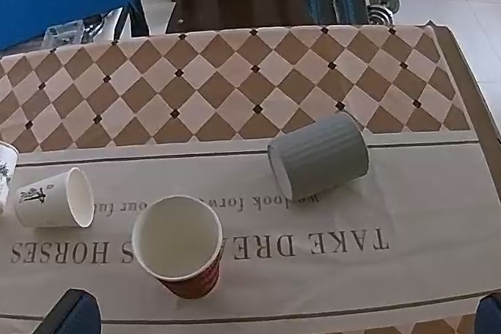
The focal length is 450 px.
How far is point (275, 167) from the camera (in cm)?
56.3
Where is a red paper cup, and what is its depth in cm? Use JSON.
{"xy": [177, 237], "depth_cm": 45.4}
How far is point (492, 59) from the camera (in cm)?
181.6
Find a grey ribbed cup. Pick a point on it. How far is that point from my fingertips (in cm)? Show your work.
Where the fingertips would meet: at (289, 289), depth ≈ 12.9 cm
Grey ribbed cup: at (324, 154), depth ≈ 52.4 cm
Forward = object depth − fingertip depth = 52.4 − 12.9 = 39.5 cm
Right of the fingertips ≈ 4.4 cm
Down from the fingertips ≈ -4.8 cm
Total distance = √(forward² + right² + down²) = √(39.5² + 4.4² + (-4.8)²) = 40.0 cm
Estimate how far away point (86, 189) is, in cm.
55.2
